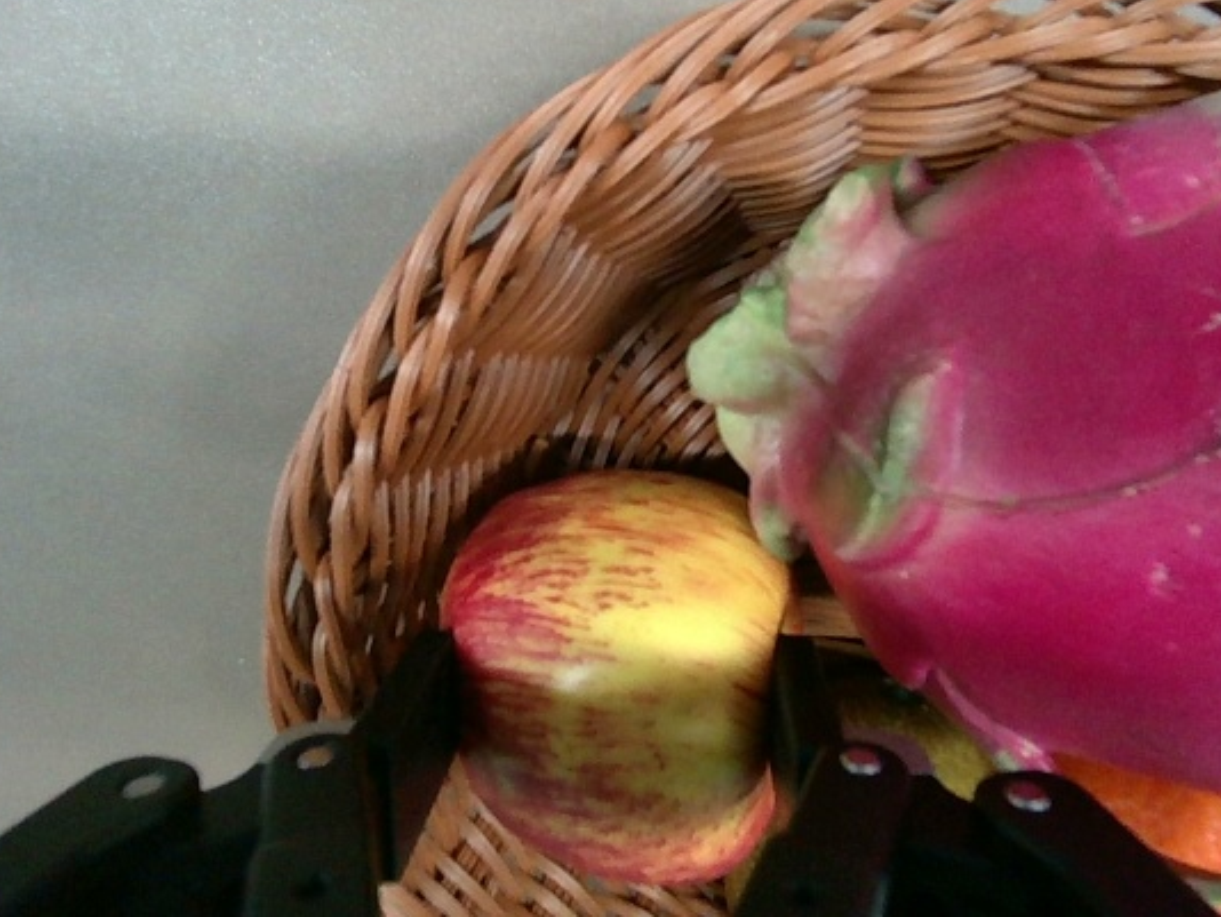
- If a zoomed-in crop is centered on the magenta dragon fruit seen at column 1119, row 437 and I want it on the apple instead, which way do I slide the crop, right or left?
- left
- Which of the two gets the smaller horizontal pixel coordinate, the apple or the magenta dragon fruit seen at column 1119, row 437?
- the apple
